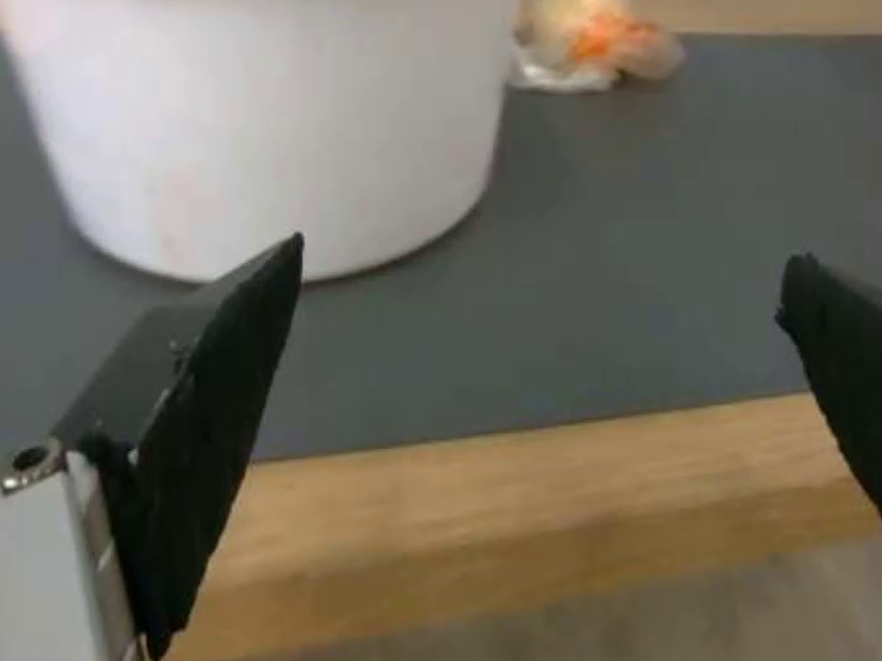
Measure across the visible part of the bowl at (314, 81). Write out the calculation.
Physical size ≈ 18.6 cm
Opposite edges: (16, 73), (505, 87)
Size in the image = √((505 - 16)² + (87 - 73)²) = 489 px
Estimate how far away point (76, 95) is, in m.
0.215
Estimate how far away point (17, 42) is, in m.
0.219
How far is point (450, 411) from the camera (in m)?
0.197
